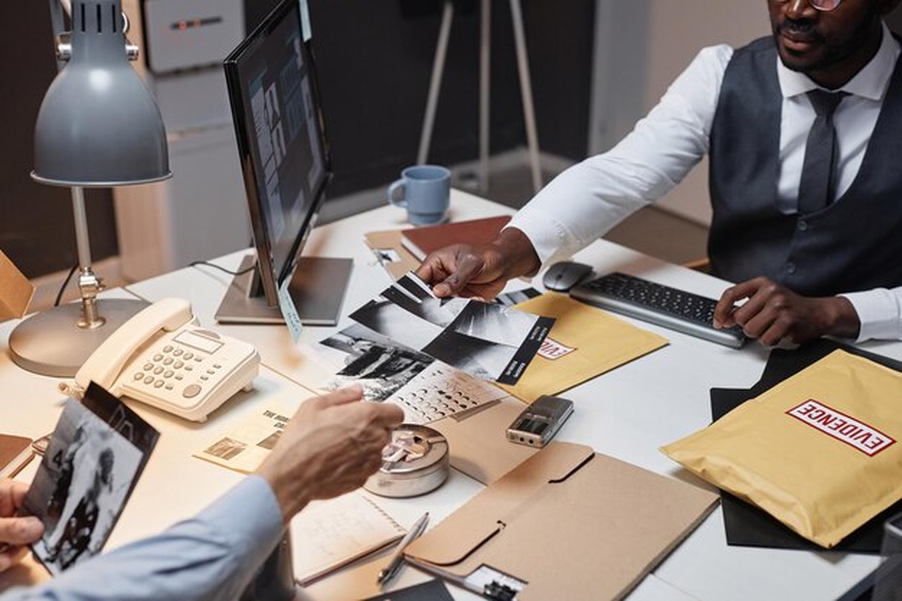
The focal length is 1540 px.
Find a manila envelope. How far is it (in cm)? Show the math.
Position in the image: (578, 346)
Opposite edges: (499, 385), (664, 337)
Span in the image = √((664 − 499)² + (385 − 337)²) = 172 px
True span ≈ 22.0 cm
Distance = focal length × true span ÷ span in the image = 1540 × 22.0 ÷ 172 = 197.0 cm
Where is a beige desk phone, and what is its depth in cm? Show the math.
Position in the image: (170, 362)
Opposite edges: (88, 359), (258, 366)
Span in the image = √((258 − 88)² + (366 − 359)²) = 170 px
True span ≈ 20.1 cm
Distance = focal length × true span ÷ span in the image = 1540 × 20.1 ÷ 170 = 182.1 cm
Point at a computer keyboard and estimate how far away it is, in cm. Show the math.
Position in the image: (657, 306)
Opposite edges: (579, 284), (744, 335)
Span in the image = √((744 − 579)² + (335 − 284)²) = 173 px
True span ≈ 23.0 cm
Distance = focal length × true span ÷ span in the image = 1540 × 23.0 ÷ 173 = 204.7 cm
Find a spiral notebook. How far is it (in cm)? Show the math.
Position in the image: (339, 535)
Opposite edges: (293, 554), (388, 515)
Span in the image = √((388 − 293)² + (554 − 515)²) = 103 px
True span ≈ 10.8 cm
Distance = focal length × true span ÷ span in the image = 1540 × 10.8 ÷ 103 = 161.5 cm
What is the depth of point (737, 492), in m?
1.649
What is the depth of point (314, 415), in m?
1.558
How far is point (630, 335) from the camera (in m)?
1.991
